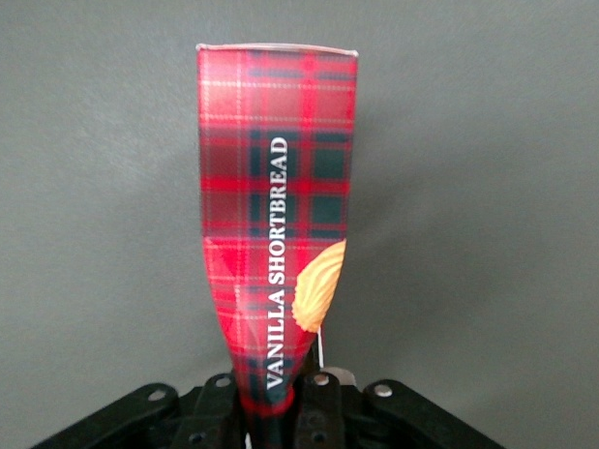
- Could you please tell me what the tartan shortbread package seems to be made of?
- It seems to be made of printed cardboard.
- is the point at (387, 437) nearer to camera compared to the point at (59, 88)
Format: JSON
- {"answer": true}
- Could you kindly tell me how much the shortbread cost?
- I can't tell from the photo.
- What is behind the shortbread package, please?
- A plain grey surface.
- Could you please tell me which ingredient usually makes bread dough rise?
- Yeast.
- From this vantage point, how far off is the point at (307, 247)? I need it in cm. Format: JSON
- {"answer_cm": 9.8}
